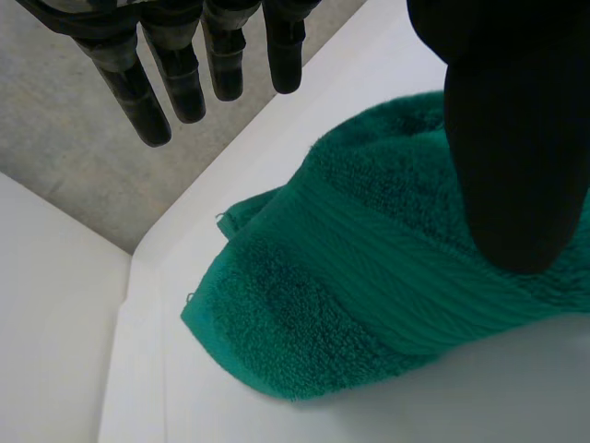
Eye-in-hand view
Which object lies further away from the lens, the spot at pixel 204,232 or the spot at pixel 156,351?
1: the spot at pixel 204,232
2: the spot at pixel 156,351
1
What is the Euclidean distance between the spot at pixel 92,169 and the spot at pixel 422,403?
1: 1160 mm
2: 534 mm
2
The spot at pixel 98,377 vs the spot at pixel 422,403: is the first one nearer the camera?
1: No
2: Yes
1
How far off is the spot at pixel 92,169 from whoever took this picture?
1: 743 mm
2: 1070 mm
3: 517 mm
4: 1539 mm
3
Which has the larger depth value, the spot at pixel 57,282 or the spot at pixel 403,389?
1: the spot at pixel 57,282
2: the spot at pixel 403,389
1
